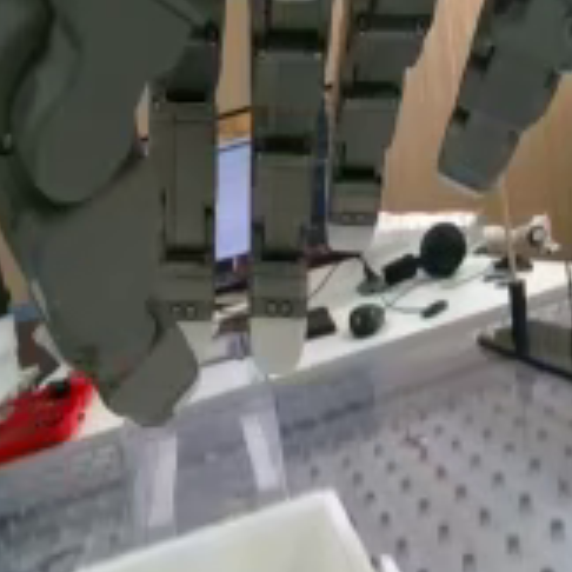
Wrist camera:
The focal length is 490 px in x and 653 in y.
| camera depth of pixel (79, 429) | 0.774 meters |
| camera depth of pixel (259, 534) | 0.183 meters |
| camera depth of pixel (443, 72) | 2.805 meters |
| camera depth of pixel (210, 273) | 0.149 meters |
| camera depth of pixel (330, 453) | 0.369 meters |
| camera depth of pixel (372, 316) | 0.890 meters |
